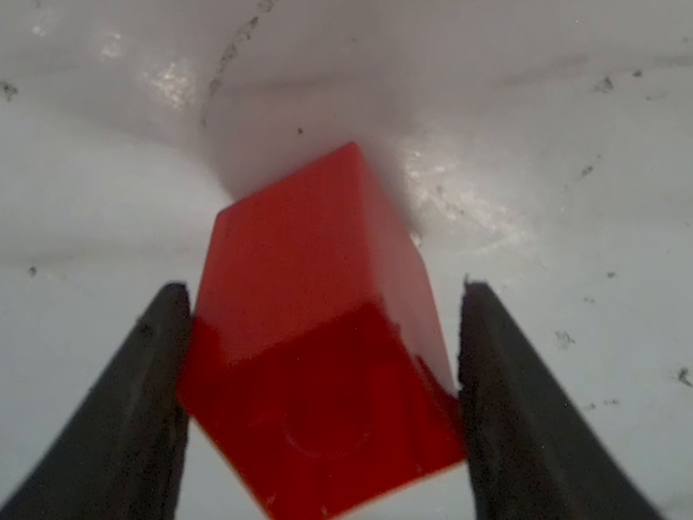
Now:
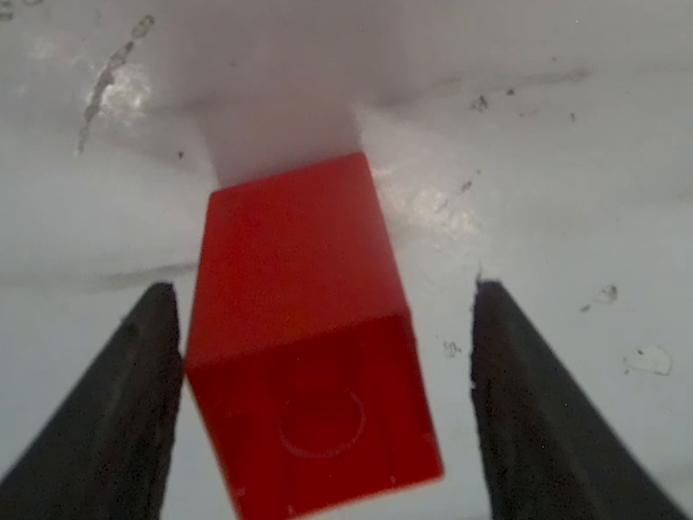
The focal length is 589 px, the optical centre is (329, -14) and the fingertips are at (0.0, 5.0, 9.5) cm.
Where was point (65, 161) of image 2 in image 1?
[187, 135]
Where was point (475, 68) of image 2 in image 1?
[602, 48]
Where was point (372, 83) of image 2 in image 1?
[494, 62]
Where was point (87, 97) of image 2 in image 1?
[212, 71]
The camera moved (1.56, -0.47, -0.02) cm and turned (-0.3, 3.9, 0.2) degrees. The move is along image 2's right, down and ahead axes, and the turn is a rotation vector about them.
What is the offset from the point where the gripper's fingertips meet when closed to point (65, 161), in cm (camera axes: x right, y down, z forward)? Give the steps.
In image 1: (187, 135)
Lens distortion: small
Corrected for the turn = (187, 135) rotated by (0.3, -3.9, -0.2) degrees = (145, 135)
Disparity in x = 145 - 65 = 80 px
Pixels from centre = 145 - 329 = -184 px
Depth = (focal length × move right - pixels from centre × move ahead) / disparity = (589 × 1.56 - (-184) × (-0.02)) / 80 = (918.84 - 3.68) / 80 = 915.16 / 80 = 11.4 cm
Right of the camera ≈ -5.1 cm
Down from the camera ≈ 3.2 cm
From the fingertips = (right, down, depth) - fingertips = (-5.1, 3.2, 11.4) - (0.0, 5.0, 9.5) = (-5.1, -1.8, 1.9) cm
Between the fingers? no
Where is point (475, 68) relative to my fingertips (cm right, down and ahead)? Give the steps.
In image 1: (602, 48)
Lens distortion: small
Corrected for the turn = (602, 48) rotated by (0.3, -3.9, -0.2) degrees = (555, 42)
Disparity in x = 555 - 475 = 80 px
Pixels from centre = 555 - 329 = 226 px
Depth = (focal length × move right - pixels from centre × move ahead) / disparity = (589 × 1.56 - 226 × (-0.02)) / 80 = (918.84 - (-4.52)) / 80 = 923.36 / 80 = 11.5 cm
Right of the camera = (x - centre x) × depth / focal length = (475 - 329) × 11.5 / 589 = 2.9 cm
Down from the camera = (y - centre y) × depth / focal length = (68 - (-14)) × 11.5 / 589 = 1.6 cm
From the fingertips = (right, down, depth) - fingertips = (2.9, 1.6, 11.5) - (0.0, 5.0, 9.5) = (2.9, -3.4, 2.0) cm
Between the fingers? no
